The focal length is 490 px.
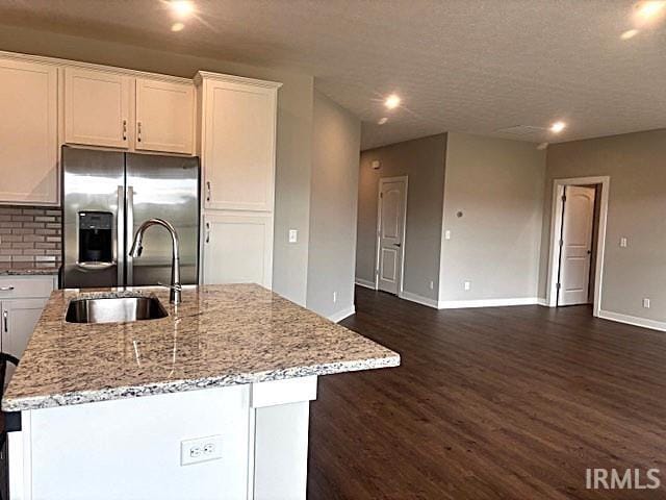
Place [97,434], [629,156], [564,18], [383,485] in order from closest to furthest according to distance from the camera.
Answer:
[97,434]
[383,485]
[564,18]
[629,156]

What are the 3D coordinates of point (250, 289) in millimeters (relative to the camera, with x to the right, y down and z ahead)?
(-462, 218, 2723)

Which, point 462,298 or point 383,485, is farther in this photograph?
point 462,298

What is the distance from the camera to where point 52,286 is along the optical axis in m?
3.18

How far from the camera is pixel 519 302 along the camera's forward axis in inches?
301

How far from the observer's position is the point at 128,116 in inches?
138

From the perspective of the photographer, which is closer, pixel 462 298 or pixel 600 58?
pixel 600 58

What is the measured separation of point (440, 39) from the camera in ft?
10.9

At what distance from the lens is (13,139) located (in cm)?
327

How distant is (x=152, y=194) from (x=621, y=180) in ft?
19.8

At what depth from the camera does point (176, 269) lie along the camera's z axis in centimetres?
222

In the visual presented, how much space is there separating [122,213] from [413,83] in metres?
2.79

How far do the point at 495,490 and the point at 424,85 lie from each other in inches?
137

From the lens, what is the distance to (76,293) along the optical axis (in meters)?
2.39

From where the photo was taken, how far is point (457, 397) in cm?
356

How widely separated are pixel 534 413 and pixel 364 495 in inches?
62.7

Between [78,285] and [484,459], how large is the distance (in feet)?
8.87

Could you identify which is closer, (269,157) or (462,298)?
(269,157)

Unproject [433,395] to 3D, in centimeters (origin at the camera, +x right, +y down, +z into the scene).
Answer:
(74, 107, 359)

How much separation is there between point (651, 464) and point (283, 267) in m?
2.95

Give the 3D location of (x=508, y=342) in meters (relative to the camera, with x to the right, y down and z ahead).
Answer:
(1.89, 0.99, 5.24)

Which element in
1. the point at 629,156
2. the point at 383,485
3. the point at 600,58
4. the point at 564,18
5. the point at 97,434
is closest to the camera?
the point at 97,434

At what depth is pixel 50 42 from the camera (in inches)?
137
